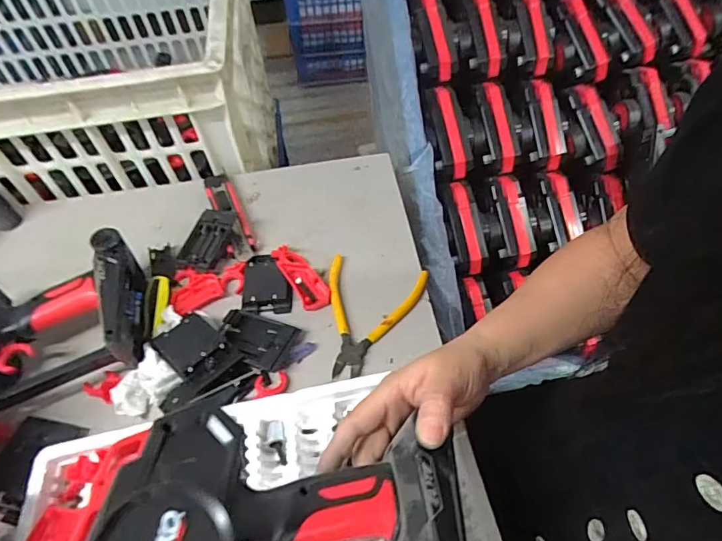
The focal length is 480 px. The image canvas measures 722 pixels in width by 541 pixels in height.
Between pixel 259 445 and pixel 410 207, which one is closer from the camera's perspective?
pixel 259 445

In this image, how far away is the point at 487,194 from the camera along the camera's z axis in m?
0.73

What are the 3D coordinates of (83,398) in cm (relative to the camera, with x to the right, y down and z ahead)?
(-26.4, 12.3, 47.0)

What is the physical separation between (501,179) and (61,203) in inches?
24.62

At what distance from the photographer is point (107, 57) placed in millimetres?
1129

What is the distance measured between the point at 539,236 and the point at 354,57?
1492mm

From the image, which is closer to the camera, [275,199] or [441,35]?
[275,199]

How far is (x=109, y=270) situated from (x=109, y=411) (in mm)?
135

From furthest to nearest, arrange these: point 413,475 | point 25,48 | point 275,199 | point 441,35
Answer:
point 25,48 → point 441,35 → point 275,199 → point 413,475

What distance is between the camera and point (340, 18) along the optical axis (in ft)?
6.10

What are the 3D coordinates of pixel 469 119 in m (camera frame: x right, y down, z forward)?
(0.169, -0.233, 0.736)

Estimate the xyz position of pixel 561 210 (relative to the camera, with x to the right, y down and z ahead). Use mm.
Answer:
(316, -94, 739)

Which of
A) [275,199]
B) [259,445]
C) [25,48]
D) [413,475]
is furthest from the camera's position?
[25,48]

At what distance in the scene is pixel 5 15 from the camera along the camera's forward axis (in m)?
1.04

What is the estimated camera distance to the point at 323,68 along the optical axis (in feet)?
6.42

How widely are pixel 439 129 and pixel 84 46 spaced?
868mm

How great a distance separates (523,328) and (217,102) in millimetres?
449

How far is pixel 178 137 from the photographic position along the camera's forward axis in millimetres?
622

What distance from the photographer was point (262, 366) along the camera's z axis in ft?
1.53

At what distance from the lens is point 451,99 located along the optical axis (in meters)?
0.73

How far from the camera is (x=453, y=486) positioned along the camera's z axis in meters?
0.27

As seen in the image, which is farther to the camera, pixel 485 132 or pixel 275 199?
pixel 485 132

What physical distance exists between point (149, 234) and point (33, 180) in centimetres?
18.2
